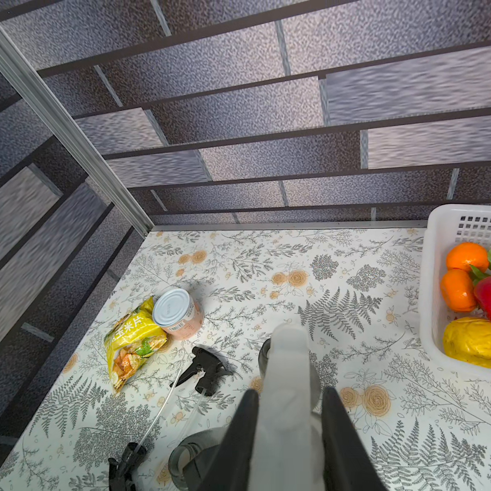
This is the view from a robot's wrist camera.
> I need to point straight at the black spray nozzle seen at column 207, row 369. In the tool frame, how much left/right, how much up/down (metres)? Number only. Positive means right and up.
[-0.139, -0.296]
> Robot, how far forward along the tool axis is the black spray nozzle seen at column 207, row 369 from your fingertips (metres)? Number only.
0.270
